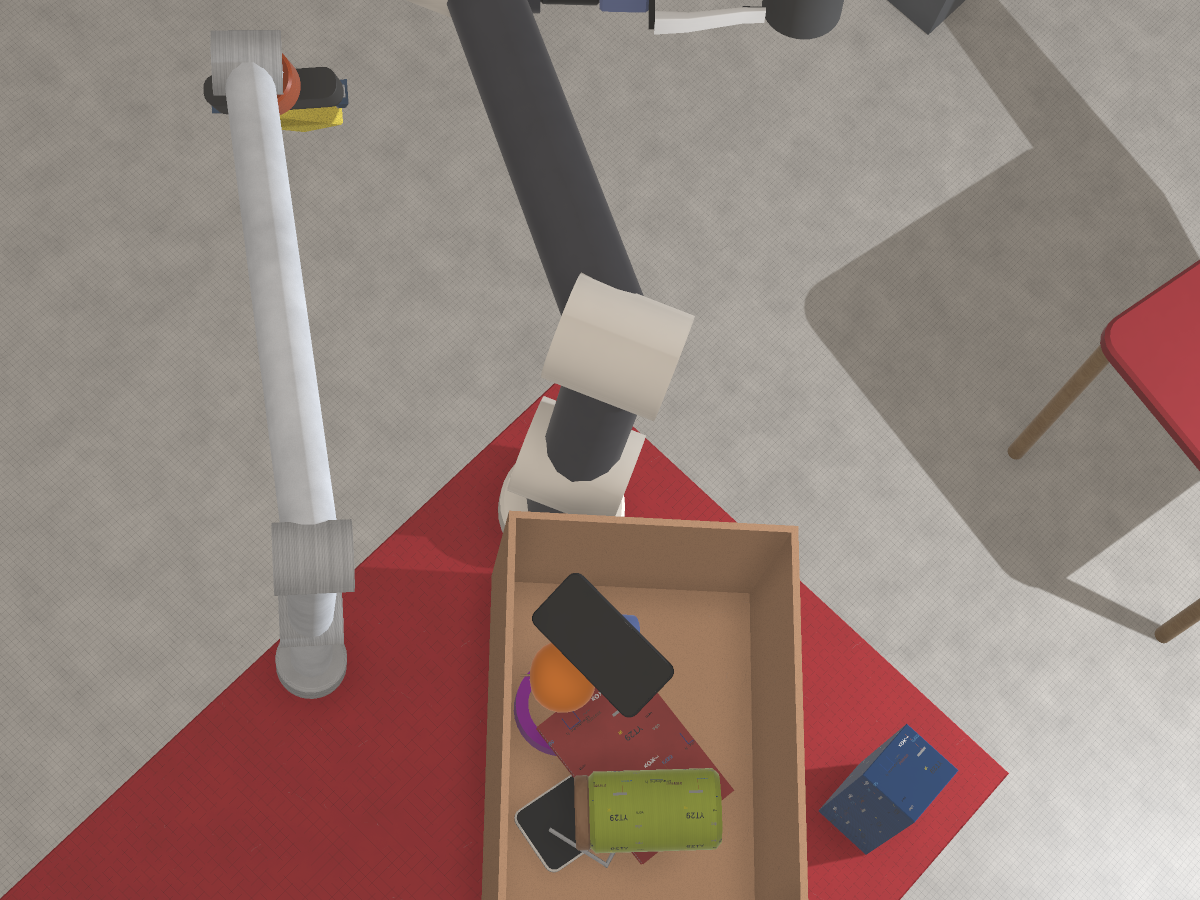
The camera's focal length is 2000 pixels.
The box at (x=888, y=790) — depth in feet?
In camera coordinates, the box at (x=888, y=790) has a depth of 6.6 feet.
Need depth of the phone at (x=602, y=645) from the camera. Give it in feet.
The camera sees the phone at (x=602, y=645) at a depth of 6.7 feet.
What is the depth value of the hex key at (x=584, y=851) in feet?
The camera depth at the hex key at (x=584, y=851) is 7.0 feet.
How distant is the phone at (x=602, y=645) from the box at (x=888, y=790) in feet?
The vector from the box at (x=888, y=790) to the phone at (x=602, y=645) has a length of 1.1 feet.
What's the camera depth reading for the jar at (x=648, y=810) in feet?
In camera coordinates, the jar at (x=648, y=810) has a depth of 6.7 feet.
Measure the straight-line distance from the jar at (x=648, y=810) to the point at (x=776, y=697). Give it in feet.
The actual distance between the jar at (x=648, y=810) and the point at (x=776, y=697) is close to 0.6 feet.
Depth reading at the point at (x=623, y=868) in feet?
Looking through the camera, the point at (x=623, y=868) is about 7.0 feet away.
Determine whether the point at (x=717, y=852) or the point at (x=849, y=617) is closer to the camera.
From the camera's viewpoint, the closer of the point at (x=717, y=852) and the point at (x=849, y=617) is the point at (x=717, y=852).
